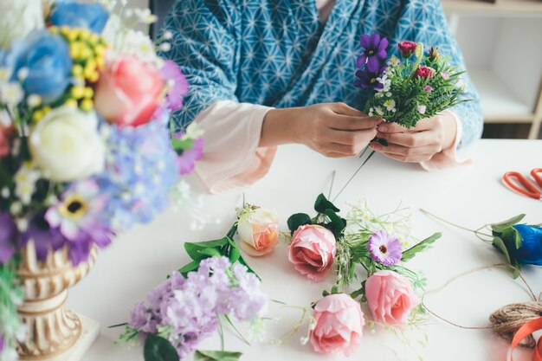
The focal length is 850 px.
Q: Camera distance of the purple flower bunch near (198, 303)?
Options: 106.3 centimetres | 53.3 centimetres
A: 106.3 centimetres
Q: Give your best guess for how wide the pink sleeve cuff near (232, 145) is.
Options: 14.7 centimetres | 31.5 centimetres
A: 14.7 centimetres
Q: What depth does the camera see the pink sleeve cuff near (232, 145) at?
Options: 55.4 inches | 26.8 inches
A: 55.4 inches
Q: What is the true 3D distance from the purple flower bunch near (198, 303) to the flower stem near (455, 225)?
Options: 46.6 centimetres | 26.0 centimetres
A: 46.6 centimetres
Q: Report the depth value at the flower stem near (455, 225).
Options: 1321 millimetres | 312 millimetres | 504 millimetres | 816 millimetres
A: 1321 millimetres
